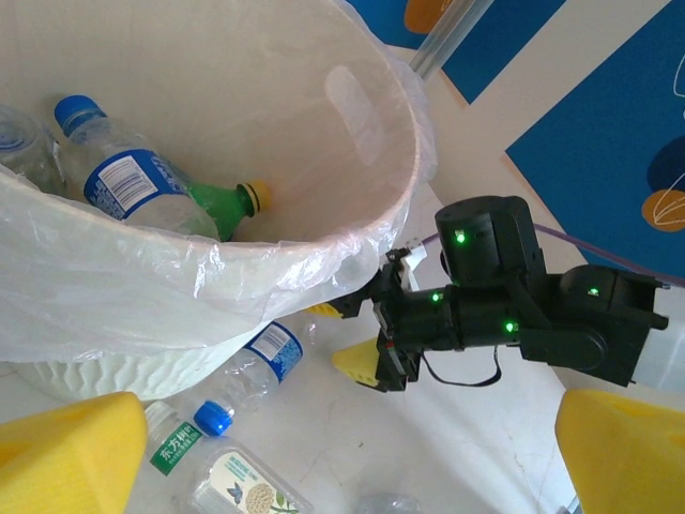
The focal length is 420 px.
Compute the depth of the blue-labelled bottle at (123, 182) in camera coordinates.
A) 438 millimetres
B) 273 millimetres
B
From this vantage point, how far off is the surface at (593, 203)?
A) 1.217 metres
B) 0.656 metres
B
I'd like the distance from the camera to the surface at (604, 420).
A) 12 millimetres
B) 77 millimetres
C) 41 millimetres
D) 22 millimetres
B
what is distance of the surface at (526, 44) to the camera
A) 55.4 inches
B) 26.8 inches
B
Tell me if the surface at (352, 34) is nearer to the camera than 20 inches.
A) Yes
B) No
A
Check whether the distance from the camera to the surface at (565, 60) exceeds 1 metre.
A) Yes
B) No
B
